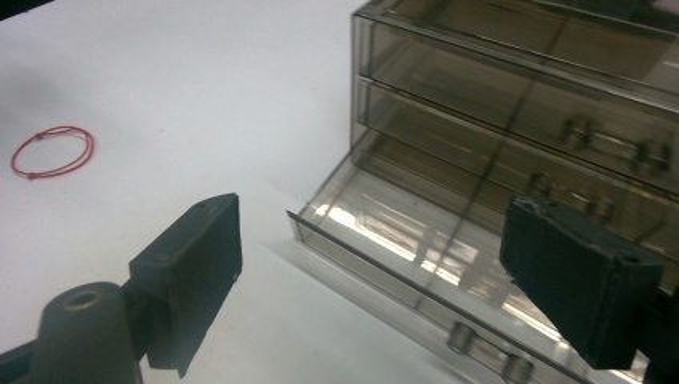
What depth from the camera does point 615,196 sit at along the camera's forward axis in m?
0.147

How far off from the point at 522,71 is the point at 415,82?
0.154ft

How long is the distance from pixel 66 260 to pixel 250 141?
0.133 m

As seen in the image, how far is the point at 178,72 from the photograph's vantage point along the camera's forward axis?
0.311 m

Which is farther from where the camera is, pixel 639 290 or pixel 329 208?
pixel 329 208

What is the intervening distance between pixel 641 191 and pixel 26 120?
0.399 metres

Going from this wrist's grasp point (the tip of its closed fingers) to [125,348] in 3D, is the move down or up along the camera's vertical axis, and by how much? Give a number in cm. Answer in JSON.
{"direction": "down", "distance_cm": 1.7}

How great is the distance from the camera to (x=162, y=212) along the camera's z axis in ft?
0.721

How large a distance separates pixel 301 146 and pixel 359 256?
110 mm

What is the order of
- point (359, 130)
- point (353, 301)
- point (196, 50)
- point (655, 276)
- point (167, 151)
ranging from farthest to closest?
point (196, 50) → point (167, 151) → point (359, 130) → point (353, 301) → point (655, 276)

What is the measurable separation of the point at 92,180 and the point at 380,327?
0.702 feet

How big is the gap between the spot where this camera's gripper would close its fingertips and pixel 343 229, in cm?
9.8

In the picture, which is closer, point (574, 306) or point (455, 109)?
point (574, 306)

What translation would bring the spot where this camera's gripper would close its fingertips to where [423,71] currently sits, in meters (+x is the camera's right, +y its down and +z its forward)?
(0.030, -0.061, 0.046)

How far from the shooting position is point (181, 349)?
0.066 m

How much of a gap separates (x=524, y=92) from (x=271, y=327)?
0.159 m

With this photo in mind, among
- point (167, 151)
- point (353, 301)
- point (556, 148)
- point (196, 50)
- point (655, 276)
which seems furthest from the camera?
point (196, 50)

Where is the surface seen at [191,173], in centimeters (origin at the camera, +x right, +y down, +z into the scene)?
(-10.1, -1.2, 23.8)

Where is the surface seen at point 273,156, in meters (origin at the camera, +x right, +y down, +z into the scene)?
(-0.047, -0.025, 0.247)

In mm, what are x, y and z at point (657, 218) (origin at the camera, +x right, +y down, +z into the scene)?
(133, 11, 144)

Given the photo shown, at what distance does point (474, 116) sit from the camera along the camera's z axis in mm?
159

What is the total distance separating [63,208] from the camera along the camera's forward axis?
0.223 meters

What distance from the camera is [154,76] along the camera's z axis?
1.012 feet

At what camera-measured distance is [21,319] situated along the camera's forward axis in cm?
18.0

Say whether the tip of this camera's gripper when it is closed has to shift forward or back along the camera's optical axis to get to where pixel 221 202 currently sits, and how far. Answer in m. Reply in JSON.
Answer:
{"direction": "back", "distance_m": 0.024}

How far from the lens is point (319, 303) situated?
18.3cm
